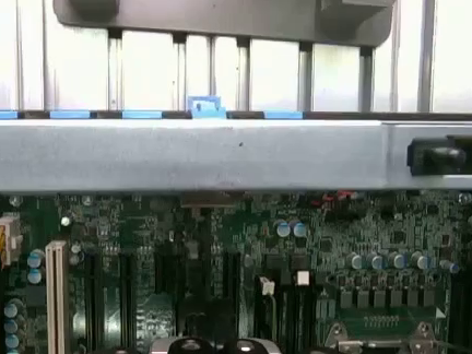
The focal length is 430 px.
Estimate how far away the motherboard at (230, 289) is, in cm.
26.2
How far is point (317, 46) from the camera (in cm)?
27.1
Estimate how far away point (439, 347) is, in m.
0.269
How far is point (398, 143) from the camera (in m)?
0.105
